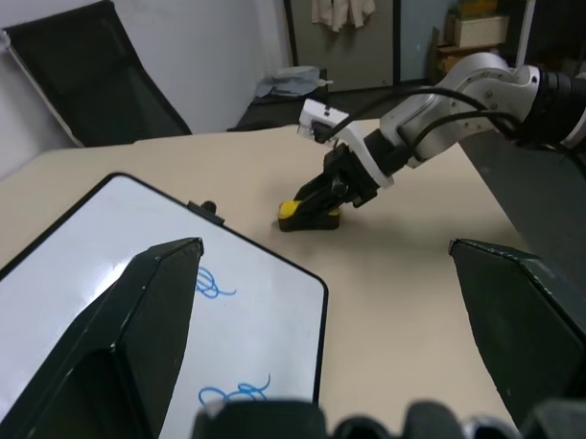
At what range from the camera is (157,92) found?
1.106 metres

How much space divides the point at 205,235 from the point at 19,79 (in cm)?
70.8

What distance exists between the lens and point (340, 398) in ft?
0.836

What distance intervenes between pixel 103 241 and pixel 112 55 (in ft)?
2.865

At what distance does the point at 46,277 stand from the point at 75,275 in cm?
1.5

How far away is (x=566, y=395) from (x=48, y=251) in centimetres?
25.5

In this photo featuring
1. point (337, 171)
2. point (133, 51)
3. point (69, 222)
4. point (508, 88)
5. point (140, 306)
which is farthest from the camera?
point (133, 51)

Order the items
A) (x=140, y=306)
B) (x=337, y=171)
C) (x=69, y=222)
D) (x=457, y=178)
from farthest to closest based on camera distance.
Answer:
(x=457, y=178) → (x=337, y=171) → (x=69, y=222) → (x=140, y=306)

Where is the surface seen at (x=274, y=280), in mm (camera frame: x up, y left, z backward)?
(-49, 14, -305)

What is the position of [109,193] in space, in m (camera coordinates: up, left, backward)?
(0.020, 0.137, -0.284)

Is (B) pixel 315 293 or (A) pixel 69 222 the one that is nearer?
(A) pixel 69 222

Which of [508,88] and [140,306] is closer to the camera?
[140,306]

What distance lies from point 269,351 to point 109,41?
96.8 centimetres

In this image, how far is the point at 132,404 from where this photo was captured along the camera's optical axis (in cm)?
6.4

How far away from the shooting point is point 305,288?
31.6 centimetres

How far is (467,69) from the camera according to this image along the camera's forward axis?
0.319 meters

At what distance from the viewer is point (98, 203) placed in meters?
0.272

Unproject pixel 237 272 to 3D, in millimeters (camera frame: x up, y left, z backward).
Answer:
(-41, 42, -291)

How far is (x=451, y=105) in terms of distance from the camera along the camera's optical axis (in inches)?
12.93

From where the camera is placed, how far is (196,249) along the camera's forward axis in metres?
0.100

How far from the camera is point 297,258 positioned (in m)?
0.381

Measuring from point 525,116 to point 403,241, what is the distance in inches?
6.04

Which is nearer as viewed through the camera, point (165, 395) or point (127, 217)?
point (165, 395)
